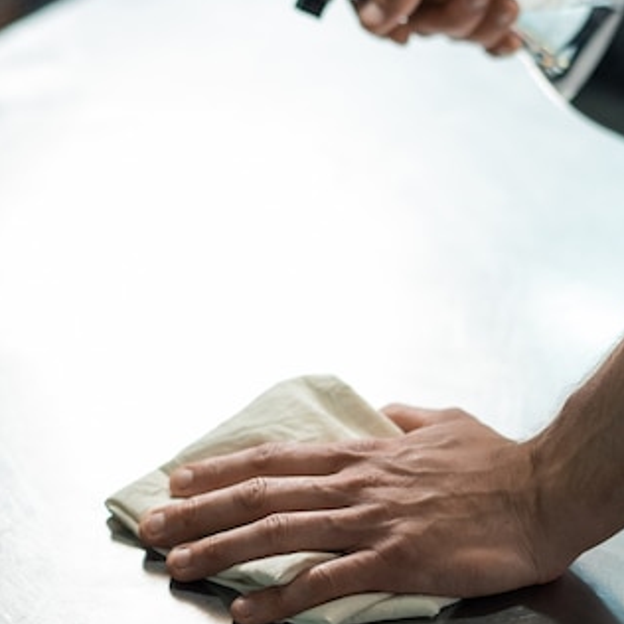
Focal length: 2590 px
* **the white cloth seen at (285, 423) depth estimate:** 1.22 m.
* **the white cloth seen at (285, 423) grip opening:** 0.12 m.
